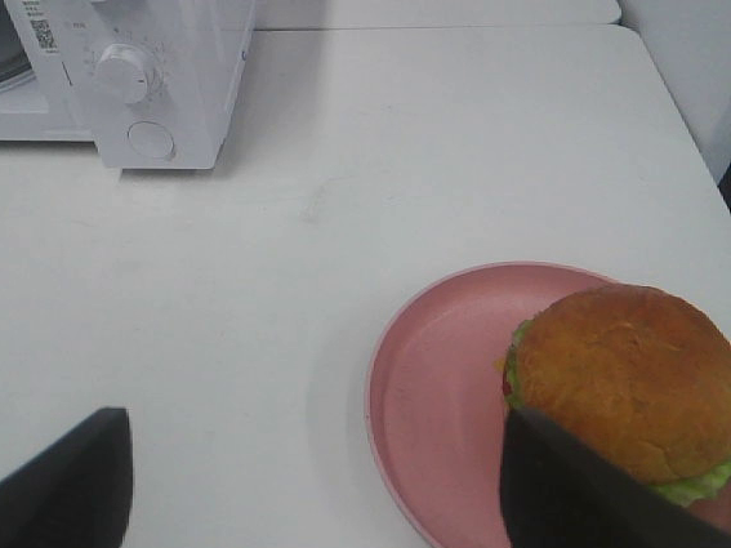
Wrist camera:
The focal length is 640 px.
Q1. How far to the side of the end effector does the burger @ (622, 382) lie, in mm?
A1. 138 mm to the right, approximately.

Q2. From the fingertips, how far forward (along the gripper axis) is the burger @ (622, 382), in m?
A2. Looks like 0.149 m.

